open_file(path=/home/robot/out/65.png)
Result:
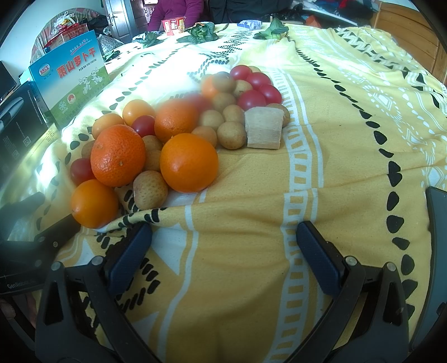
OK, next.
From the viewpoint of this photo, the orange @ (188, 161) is 9 cm away.
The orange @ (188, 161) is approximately 4 cm in width.
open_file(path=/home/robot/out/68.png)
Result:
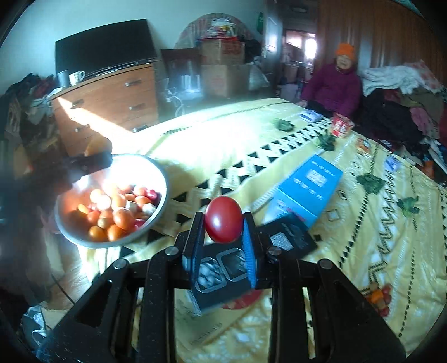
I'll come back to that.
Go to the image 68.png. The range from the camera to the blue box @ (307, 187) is 26 cm.
